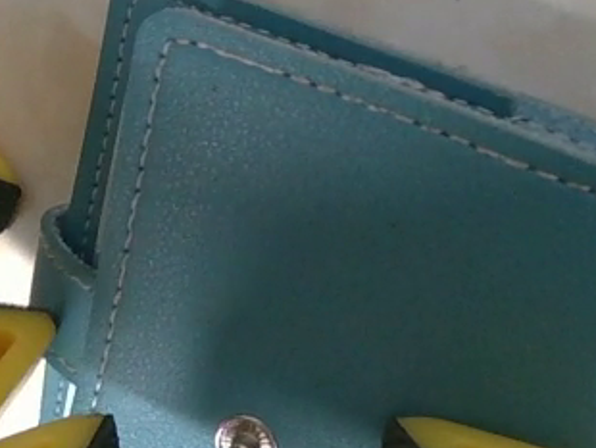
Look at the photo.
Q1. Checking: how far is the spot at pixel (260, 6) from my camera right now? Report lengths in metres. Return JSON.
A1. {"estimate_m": 0.099}

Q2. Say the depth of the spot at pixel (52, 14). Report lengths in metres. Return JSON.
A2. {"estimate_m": 0.118}

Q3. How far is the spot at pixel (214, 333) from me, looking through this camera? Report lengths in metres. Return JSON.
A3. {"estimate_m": 0.096}

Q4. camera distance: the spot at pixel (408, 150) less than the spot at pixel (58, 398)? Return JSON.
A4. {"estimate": true}

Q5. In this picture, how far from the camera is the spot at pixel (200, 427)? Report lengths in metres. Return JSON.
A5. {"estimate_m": 0.102}

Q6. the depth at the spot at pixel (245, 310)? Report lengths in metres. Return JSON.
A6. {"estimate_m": 0.093}

